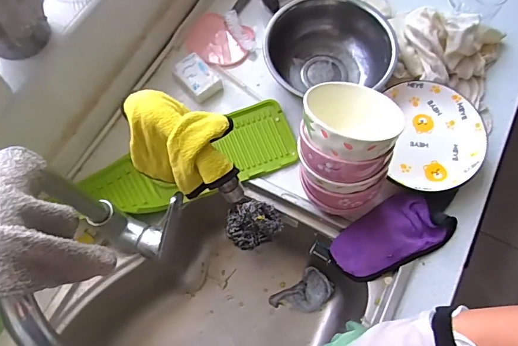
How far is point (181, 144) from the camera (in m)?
0.40
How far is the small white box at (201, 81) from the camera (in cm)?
68.7
